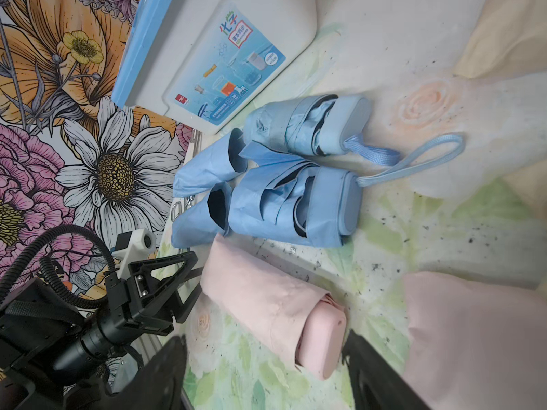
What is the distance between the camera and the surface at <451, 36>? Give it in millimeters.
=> 199 millimeters.
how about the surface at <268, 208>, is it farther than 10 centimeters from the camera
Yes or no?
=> Yes.
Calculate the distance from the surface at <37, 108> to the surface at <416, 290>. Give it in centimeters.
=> 66.5 centimeters.
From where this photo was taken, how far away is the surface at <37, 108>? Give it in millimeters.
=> 441 millimeters.
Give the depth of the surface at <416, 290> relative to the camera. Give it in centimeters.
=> 14.6 centimeters.
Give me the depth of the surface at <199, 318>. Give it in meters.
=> 0.357 meters.
